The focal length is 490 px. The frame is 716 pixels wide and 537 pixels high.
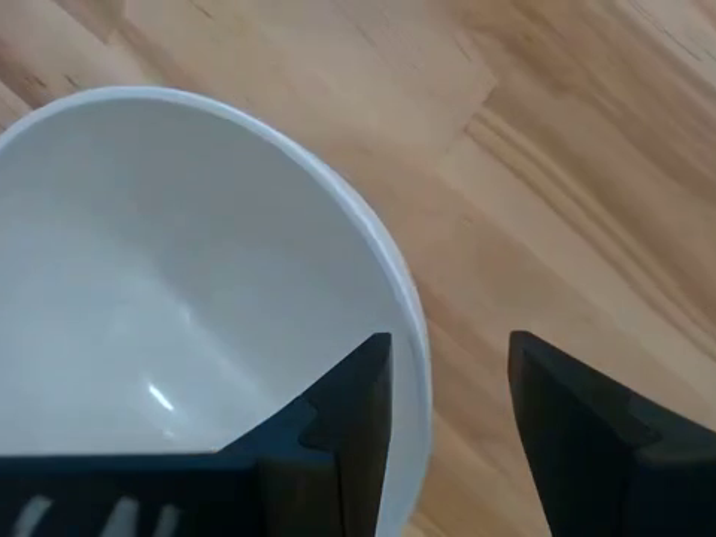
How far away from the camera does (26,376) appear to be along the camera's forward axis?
182mm

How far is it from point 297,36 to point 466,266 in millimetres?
106

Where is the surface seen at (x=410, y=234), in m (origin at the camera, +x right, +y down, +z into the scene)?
(0.020, -0.013, 0.183)

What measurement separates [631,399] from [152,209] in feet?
0.525

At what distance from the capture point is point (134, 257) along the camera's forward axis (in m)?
0.190

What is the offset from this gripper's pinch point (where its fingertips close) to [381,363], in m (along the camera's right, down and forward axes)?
(-0.018, -0.001, -0.018)

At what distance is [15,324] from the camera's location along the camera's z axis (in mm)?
178

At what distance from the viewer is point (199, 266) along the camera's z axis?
19.2 centimetres

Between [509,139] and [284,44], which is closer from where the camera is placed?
[509,139]

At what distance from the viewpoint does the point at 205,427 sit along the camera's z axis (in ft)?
0.656

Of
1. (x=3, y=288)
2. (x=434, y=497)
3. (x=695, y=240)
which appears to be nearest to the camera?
(x=695, y=240)

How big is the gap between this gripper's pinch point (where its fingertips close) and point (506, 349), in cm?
8.0

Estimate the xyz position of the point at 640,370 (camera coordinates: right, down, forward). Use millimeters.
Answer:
(102, 37, 164)

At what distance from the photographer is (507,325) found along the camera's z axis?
0.581 feet

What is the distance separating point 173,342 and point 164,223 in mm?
50

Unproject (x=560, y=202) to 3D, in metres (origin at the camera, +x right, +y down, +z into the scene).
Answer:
(0.071, -0.023, 0.163)

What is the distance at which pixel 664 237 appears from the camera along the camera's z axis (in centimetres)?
15.4

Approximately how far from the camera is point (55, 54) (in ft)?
0.717

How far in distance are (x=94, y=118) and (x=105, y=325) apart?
0.084 metres

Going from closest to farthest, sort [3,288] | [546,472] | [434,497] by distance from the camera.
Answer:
[546,472] < [3,288] < [434,497]

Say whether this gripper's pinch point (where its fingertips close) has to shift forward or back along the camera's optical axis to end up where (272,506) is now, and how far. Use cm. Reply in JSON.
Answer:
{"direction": "back", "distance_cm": 6.7}

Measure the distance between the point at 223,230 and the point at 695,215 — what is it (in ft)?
0.534

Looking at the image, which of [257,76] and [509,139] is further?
[257,76]

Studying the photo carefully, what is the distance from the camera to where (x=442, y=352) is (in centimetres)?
18.8

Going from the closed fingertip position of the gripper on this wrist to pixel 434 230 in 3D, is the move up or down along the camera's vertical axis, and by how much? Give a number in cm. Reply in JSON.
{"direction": "up", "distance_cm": 3.3}

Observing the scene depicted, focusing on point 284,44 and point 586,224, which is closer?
point 586,224

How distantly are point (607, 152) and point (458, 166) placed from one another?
0.051 m
